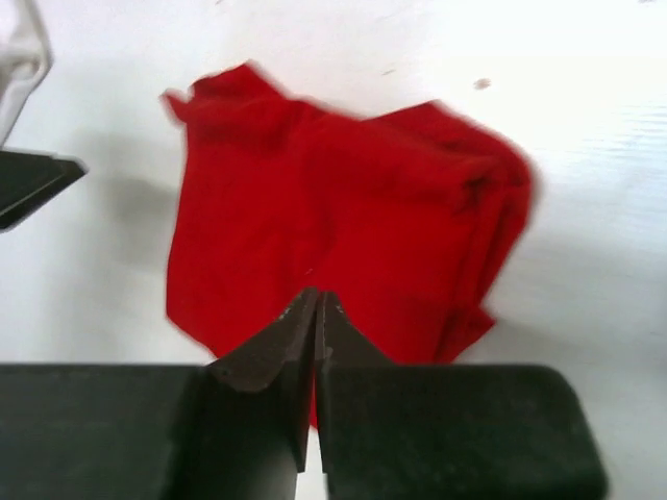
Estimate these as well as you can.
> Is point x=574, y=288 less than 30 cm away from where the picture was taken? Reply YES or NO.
YES
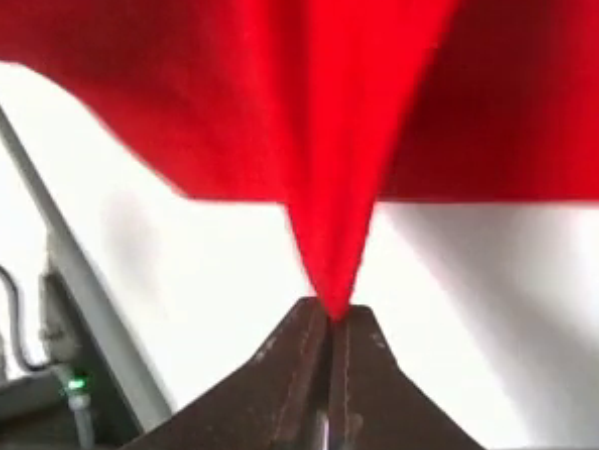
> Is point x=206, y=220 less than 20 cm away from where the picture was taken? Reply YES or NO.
NO
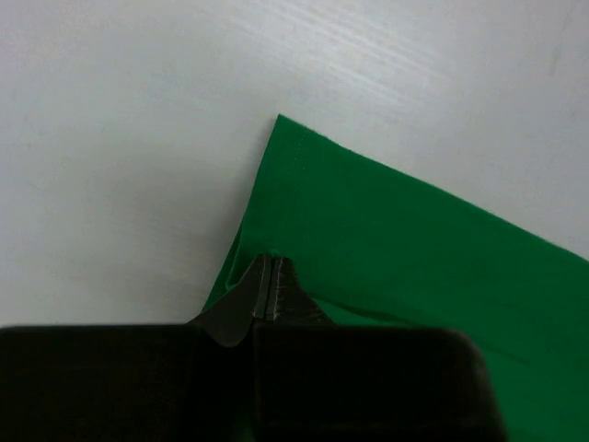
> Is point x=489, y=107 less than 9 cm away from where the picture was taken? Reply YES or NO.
NO
